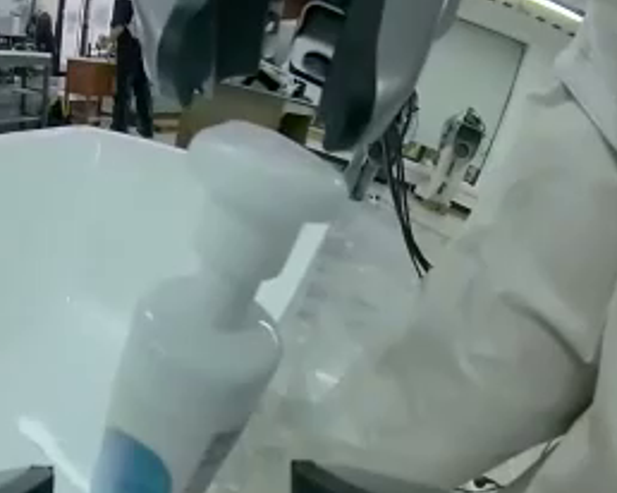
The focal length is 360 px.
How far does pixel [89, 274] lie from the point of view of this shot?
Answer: 33.7 inches
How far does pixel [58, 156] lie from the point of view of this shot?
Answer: 29.4 inches
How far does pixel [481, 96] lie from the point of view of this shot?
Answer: 213.2 inches
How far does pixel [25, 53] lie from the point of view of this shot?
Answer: 85.3 inches
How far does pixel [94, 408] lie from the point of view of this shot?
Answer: 24.5 inches
